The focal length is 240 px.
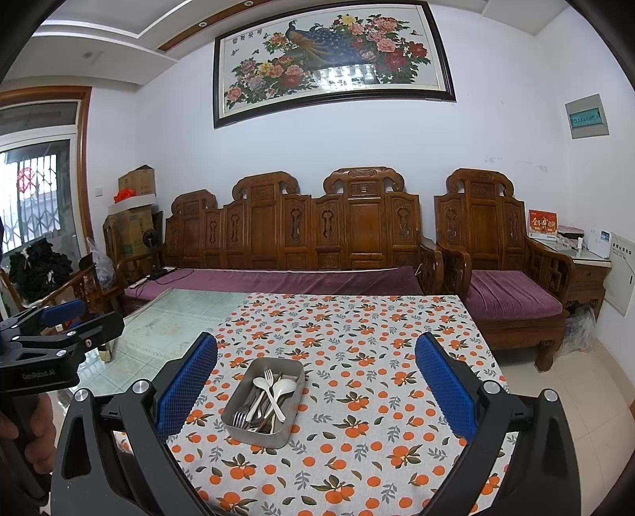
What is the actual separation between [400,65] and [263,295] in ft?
5.595

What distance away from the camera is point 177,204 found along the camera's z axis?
1.906 m

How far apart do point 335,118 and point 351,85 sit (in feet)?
0.930

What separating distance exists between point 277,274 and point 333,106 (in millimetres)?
1212

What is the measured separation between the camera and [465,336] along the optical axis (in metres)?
0.594

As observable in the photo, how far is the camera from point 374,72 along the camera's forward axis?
1238 millimetres

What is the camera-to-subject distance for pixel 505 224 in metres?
1.250

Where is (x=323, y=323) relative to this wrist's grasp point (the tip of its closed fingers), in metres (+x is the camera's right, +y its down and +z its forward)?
(0.022, 0.140, 0.638)

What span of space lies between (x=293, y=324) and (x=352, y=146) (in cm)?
124.2

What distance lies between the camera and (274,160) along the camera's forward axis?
1.626 m

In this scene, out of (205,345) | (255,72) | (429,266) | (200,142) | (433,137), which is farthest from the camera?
(200,142)

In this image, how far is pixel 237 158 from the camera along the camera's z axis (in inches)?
66.38

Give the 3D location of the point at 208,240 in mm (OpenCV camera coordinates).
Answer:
(-879, -221, 1852)

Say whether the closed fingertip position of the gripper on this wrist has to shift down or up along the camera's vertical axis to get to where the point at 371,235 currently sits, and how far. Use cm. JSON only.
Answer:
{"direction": "up", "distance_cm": 24.1}

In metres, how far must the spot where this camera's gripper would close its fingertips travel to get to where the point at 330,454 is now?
0.353

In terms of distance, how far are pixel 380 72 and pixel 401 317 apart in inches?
62.08

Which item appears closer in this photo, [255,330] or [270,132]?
[255,330]

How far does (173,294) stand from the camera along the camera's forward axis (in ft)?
3.575

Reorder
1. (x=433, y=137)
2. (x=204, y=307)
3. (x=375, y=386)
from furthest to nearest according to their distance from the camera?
(x=433, y=137) → (x=204, y=307) → (x=375, y=386)

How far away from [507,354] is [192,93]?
298.1 centimetres

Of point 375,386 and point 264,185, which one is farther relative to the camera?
point 264,185

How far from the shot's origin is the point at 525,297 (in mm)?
862

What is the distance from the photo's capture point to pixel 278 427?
1.293ft

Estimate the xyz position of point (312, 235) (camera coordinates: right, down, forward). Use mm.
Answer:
(-23, -215, 1619)

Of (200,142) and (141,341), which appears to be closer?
(141,341)

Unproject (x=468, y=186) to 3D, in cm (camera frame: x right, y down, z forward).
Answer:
(98.7, -52.6, 130.2)

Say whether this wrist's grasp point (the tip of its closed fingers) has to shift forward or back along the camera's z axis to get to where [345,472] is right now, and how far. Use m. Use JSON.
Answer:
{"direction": "forward", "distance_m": 0.164}
